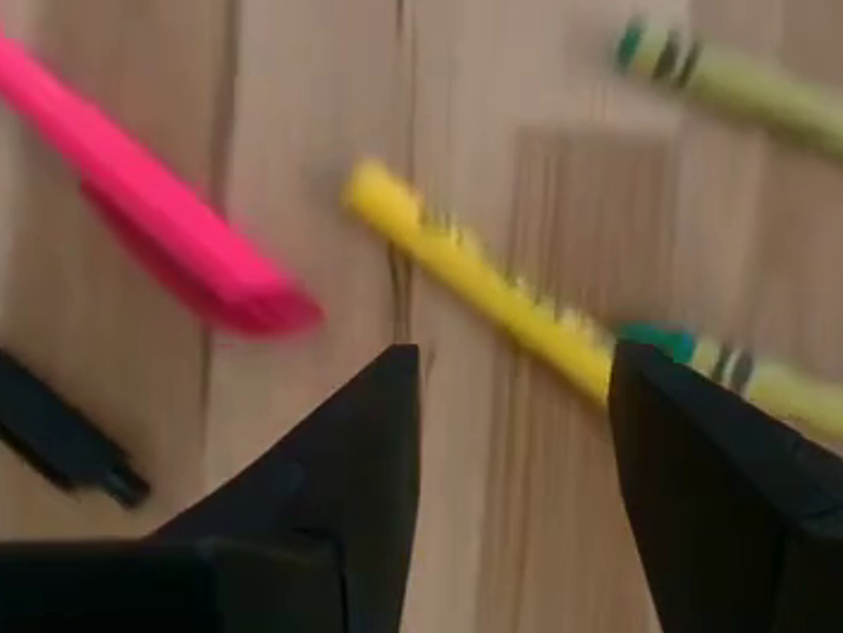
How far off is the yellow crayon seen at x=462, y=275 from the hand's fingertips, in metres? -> 0.038 m
